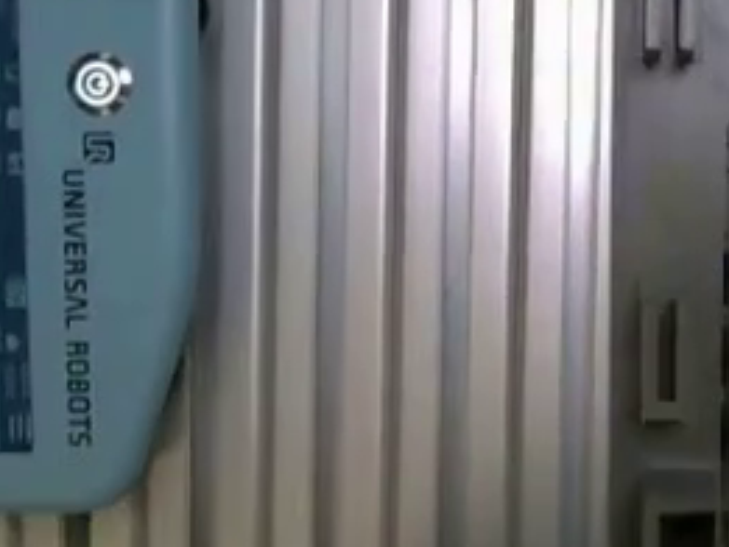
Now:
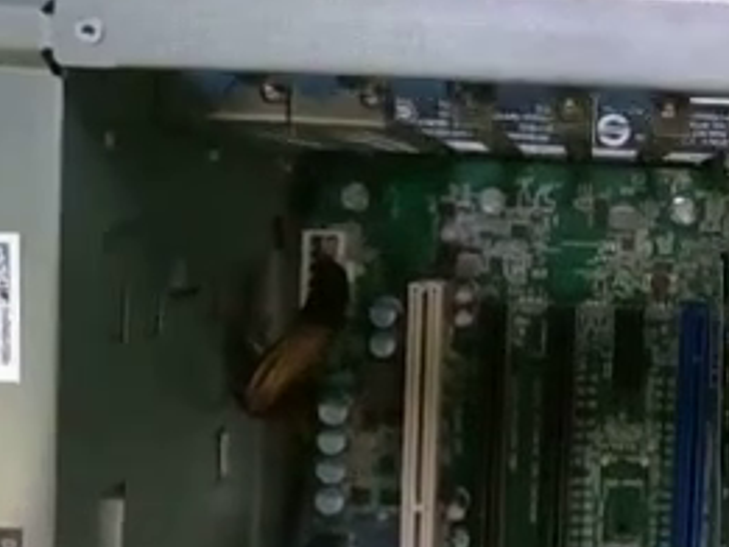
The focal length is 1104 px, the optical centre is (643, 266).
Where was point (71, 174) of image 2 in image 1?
out of view
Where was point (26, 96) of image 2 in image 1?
out of view
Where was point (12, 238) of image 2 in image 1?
out of view
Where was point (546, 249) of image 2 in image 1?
out of view
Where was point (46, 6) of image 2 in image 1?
out of view
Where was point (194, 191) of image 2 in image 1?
out of view
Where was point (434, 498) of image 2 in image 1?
out of view
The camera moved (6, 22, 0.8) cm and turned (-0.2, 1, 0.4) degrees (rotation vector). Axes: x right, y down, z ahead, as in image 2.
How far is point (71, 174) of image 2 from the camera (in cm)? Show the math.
Match in image 1: out of view, so can't triangulate
Depth ≈ 19.0 cm
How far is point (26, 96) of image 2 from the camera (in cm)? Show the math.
Match in image 1: out of view, so can't triangulate
Depth ≈ 18.6 cm
